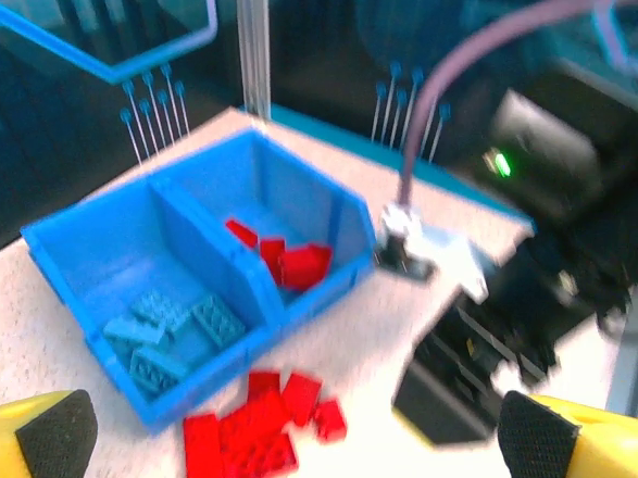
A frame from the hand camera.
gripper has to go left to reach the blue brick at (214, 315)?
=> Yes
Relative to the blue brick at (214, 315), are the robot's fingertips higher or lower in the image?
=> Lower
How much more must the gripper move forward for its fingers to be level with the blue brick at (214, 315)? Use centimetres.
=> 32 cm
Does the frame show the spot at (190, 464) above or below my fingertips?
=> Below
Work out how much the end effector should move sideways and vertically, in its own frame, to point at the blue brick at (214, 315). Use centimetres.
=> Left by 9 cm, down by 19 cm
